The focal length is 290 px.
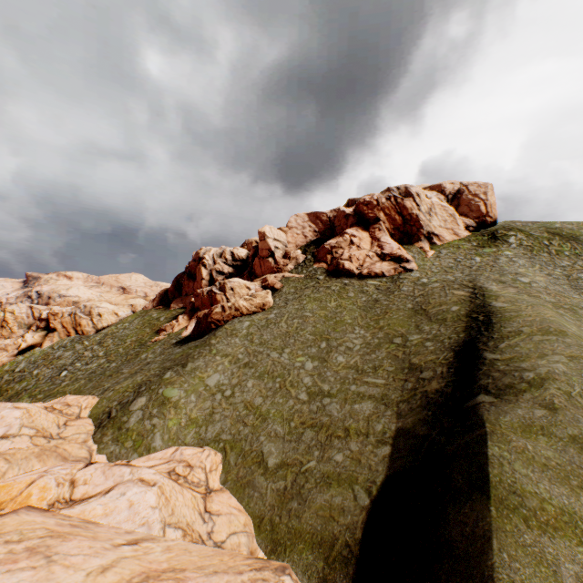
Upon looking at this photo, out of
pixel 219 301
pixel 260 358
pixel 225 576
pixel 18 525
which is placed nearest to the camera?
pixel 225 576

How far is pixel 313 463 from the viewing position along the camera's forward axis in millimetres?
17625

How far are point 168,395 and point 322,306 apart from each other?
1960 centimetres

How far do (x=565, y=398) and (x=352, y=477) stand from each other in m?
10.8

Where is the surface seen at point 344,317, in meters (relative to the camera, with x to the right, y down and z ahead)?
(6.11, 2.98, 33.41)

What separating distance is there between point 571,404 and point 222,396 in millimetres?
22251

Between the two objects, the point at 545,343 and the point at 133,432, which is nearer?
the point at 545,343

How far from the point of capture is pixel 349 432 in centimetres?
1898

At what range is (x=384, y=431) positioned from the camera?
59.7 feet

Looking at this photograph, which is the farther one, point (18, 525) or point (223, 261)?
point (223, 261)

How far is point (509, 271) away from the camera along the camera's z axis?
35188mm

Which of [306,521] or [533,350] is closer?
[306,521]

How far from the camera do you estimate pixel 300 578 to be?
480 inches

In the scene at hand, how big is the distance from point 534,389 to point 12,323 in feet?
262

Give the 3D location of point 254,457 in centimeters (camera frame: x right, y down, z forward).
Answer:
(-244, 1101, 1930)

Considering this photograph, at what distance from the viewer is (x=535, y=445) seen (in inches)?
437

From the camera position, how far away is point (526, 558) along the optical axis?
8.34m

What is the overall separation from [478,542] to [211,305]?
41.1 meters

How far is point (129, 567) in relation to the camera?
8.14 meters

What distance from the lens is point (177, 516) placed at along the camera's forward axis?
44.0 feet

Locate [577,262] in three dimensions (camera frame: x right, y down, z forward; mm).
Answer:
(35873, -3593, 36500)

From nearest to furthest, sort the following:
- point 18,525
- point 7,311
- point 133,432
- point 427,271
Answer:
1. point 18,525
2. point 133,432
3. point 427,271
4. point 7,311

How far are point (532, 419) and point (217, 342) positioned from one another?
26.8 m
